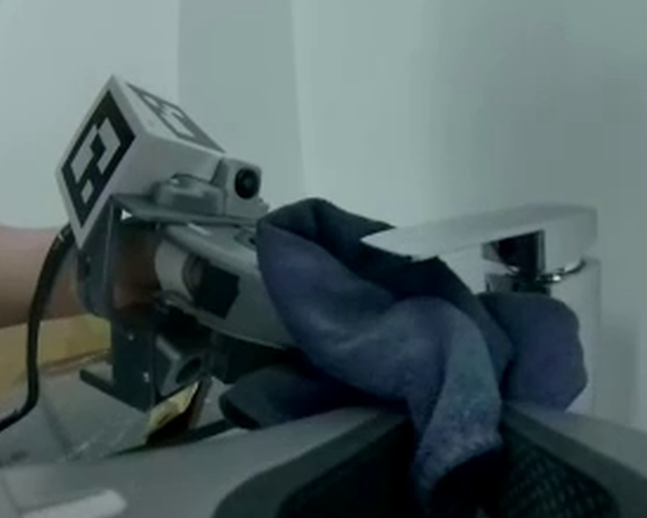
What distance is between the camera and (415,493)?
92 mm

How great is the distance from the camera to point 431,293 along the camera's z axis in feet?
0.35

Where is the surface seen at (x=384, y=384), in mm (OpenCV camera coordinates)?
(16, 37, 101)

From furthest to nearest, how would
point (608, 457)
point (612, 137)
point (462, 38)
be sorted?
point (462, 38)
point (612, 137)
point (608, 457)

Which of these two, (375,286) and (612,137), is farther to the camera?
(612,137)

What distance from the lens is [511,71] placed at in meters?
0.19

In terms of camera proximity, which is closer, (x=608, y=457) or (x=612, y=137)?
(x=608, y=457)

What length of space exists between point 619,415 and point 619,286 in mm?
92

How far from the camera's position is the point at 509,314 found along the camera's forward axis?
4.08 inches

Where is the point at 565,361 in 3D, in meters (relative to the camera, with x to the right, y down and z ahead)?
(0.074, 0.035, 0.093)

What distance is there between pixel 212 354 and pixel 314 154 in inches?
16.85

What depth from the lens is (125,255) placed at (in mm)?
170

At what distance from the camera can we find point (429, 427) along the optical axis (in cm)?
8.9

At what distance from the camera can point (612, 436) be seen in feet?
0.20

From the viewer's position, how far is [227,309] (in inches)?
5.94

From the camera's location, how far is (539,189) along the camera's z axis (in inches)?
7.68

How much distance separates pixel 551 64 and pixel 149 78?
1.966 ft

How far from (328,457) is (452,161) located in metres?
0.25

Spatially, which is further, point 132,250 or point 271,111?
point 271,111

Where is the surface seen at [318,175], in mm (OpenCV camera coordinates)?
(-11, -131, 568)

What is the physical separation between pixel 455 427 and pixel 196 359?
152mm

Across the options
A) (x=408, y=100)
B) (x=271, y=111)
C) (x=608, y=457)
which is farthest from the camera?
(x=271, y=111)

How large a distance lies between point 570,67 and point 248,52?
1.819ft
